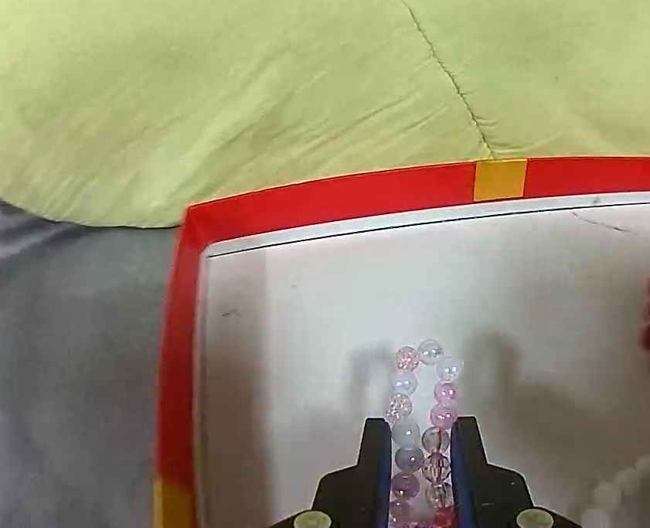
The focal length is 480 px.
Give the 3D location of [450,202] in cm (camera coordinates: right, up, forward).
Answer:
(5.6, 2.8, 20.8)

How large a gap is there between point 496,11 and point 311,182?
118mm

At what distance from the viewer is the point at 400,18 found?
187 mm

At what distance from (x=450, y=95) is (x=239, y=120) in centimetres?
9.6

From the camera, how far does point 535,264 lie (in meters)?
0.189

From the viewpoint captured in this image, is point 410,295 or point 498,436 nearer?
point 498,436

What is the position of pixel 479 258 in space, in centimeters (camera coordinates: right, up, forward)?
(6.5, 0.3, 19.3)

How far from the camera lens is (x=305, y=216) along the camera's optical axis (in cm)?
20.7

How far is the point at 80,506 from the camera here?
14.7cm

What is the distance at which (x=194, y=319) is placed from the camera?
0.592 feet

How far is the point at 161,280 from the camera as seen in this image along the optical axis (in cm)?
21.8

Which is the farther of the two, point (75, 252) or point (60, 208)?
point (75, 252)

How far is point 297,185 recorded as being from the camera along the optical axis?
0.197 m

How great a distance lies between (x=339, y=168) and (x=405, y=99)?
1.77 inches

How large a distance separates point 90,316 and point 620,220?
0.263 metres

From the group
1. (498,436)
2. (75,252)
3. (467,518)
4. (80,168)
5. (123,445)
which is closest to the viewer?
(467,518)

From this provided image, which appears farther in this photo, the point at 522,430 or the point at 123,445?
the point at 123,445

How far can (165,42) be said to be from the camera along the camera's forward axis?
182 millimetres

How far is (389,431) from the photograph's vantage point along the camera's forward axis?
0.114 metres

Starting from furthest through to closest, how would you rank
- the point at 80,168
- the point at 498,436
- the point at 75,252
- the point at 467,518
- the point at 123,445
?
the point at 75,252
the point at 80,168
the point at 123,445
the point at 498,436
the point at 467,518

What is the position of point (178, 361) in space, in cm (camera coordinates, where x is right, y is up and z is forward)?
(-5.2, -3.3, 15.8)

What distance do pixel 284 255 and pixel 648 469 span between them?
167 millimetres

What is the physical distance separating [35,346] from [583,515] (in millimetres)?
244
